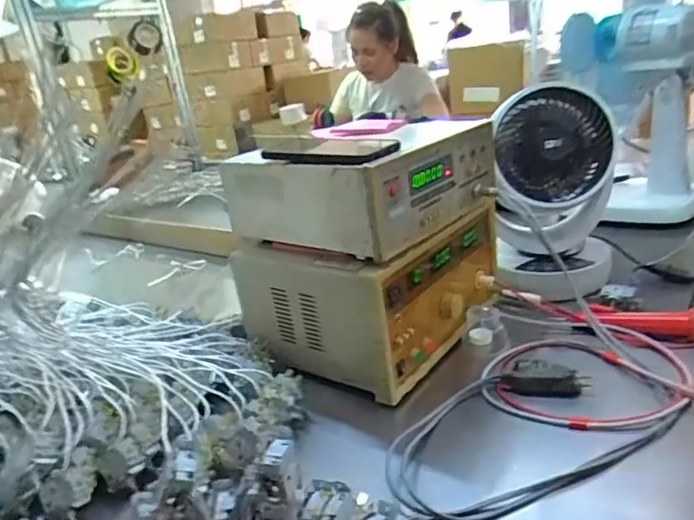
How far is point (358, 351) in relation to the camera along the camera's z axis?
65.4 centimetres

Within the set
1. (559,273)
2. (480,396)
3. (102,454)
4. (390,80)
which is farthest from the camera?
(390,80)

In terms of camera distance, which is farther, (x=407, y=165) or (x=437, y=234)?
(x=437, y=234)

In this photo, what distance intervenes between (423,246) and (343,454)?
0.847 ft

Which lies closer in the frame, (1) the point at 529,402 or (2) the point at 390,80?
(1) the point at 529,402

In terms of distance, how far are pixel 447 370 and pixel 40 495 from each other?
0.487 metres

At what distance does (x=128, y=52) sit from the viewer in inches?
80.26

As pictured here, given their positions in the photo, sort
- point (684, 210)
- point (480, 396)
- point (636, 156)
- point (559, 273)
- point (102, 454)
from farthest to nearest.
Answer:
point (636, 156), point (684, 210), point (559, 273), point (480, 396), point (102, 454)

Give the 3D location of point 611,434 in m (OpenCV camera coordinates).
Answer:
(0.275, 0.181, 0.562)

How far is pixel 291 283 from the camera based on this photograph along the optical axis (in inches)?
26.75

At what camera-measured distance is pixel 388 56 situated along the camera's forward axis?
2.038 m

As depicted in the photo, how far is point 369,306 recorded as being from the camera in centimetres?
60.9

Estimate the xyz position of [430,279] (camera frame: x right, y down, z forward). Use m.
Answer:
(0.110, 0.025, 0.709)

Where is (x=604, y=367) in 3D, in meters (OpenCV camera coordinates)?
(0.311, 0.130, 0.655)

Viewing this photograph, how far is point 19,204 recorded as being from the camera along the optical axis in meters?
1.751

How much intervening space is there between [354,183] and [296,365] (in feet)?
0.974

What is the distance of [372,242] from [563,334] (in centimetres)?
34.2

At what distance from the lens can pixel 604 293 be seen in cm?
81.9

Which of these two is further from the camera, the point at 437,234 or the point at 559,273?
the point at 559,273

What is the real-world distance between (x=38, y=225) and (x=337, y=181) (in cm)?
150.4

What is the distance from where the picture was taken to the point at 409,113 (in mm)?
1785

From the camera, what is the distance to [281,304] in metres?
0.714

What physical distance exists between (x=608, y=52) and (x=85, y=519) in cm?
118.6
